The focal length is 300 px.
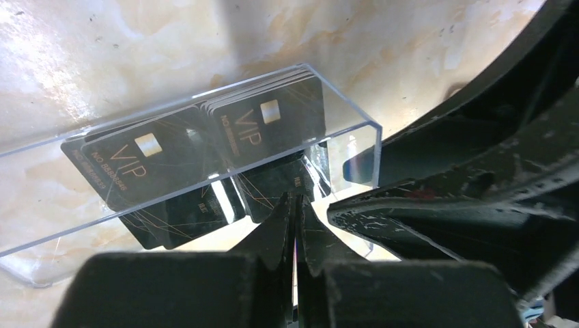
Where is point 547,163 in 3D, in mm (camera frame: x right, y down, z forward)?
(55, 0, 64)

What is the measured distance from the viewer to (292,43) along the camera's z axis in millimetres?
141

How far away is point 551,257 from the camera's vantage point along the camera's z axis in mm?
81

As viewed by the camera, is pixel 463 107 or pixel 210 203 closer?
pixel 463 107

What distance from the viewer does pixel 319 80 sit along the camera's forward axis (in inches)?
5.87

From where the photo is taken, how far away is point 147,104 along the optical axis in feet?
0.44

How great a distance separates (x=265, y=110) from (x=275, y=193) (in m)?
0.06

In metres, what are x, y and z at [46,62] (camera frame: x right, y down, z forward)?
(-0.095, -0.039, 0.112)

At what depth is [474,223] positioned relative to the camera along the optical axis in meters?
0.10

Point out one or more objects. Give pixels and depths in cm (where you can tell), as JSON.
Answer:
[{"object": "credit cards", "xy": [270, 126], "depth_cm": 14.8}, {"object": "clear box", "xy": [356, 137]}]

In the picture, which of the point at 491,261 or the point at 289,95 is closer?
the point at 491,261

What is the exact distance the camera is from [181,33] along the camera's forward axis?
122 millimetres

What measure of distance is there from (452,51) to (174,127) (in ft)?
0.54

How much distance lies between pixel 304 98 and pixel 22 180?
0.453 feet

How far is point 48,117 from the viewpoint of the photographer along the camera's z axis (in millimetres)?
124

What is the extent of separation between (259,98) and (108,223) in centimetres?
11.5

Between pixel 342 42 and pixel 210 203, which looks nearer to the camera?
pixel 342 42

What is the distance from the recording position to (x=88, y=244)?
172 millimetres
